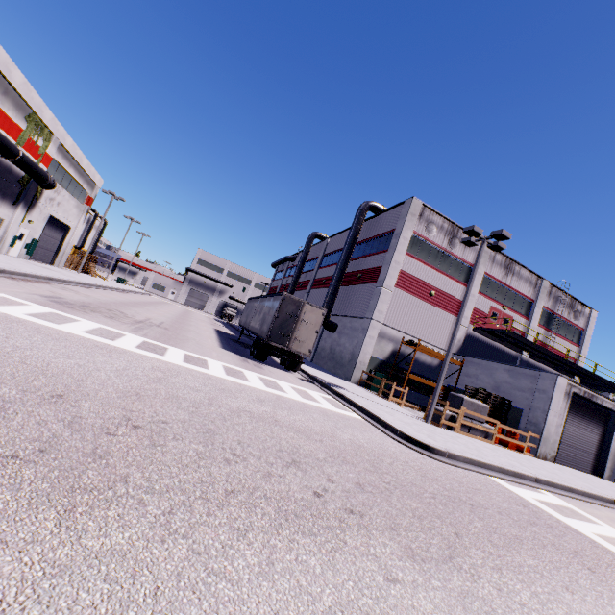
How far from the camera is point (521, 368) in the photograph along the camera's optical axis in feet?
65.3

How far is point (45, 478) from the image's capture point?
269cm

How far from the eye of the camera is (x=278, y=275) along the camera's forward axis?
5925 centimetres

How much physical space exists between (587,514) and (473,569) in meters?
8.77

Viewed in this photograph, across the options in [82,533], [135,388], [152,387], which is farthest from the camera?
[152,387]

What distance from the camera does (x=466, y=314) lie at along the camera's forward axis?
25750 mm

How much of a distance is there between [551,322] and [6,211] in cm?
4708

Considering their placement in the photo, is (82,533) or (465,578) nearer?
(82,533)

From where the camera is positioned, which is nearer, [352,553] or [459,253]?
[352,553]

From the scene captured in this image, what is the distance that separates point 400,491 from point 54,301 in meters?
13.7

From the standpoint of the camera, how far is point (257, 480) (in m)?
3.98

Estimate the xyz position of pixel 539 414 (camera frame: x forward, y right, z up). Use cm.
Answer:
(1780, 1343, -620)

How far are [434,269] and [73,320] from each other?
23.5 m

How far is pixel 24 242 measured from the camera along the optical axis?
85.8 ft

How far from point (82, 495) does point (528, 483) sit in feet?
41.4

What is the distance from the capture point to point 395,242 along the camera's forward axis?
23.5 meters

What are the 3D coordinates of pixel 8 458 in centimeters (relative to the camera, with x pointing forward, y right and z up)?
(275, -268, -135)

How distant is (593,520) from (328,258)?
3134 cm

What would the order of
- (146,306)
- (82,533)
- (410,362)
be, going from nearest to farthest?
(82,533)
(410,362)
(146,306)

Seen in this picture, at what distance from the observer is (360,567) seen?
3043mm

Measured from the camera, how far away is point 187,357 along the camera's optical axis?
10500mm

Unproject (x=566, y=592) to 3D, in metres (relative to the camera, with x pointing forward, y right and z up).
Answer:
(4.05, 3.41, -3.75)
